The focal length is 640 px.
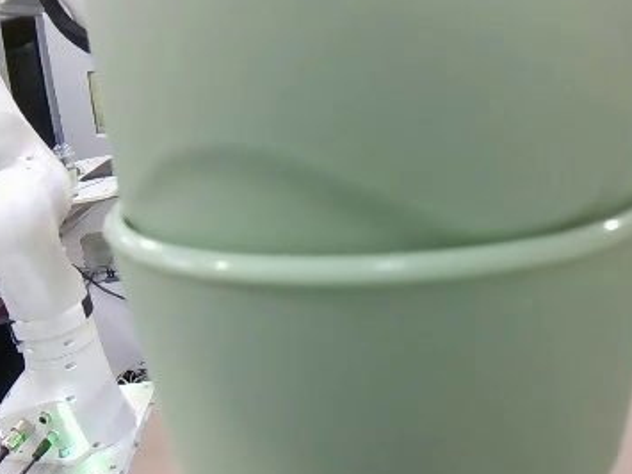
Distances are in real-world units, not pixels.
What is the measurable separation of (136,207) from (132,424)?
0.902 meters

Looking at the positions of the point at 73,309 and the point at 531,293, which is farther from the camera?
the point at 73,309

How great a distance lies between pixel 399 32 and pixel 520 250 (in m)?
0.024

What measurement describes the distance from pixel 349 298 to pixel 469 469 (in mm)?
26

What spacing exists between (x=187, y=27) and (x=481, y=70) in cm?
2.8

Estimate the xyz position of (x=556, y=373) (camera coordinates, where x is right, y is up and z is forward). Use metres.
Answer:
(0.027, -0.015, 0.066)

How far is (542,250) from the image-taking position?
2.40 inches

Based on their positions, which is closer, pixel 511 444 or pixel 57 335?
pixel 511 444

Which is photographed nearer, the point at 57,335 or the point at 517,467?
the point at 517,467

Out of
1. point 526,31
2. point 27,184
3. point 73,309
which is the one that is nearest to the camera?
point 526,31

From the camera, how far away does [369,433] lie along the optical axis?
67 millimetres

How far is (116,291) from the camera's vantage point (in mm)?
2515

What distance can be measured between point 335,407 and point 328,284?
1.5 centimetres

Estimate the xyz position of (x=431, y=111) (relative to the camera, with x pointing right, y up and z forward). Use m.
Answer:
(0.011, 0.012, 0.058)

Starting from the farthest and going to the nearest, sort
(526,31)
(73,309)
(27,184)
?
(73,309) → (27,184) → (526,31)

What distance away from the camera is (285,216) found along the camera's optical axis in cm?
6.3

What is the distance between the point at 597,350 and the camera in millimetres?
68

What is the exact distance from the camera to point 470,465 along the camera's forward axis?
0.224ft

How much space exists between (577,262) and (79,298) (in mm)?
821

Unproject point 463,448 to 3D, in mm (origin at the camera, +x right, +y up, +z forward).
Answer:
(16, -23, 67)

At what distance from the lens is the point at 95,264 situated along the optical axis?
2656 millimetres

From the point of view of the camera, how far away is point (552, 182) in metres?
0.061

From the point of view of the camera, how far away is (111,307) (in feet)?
8.203
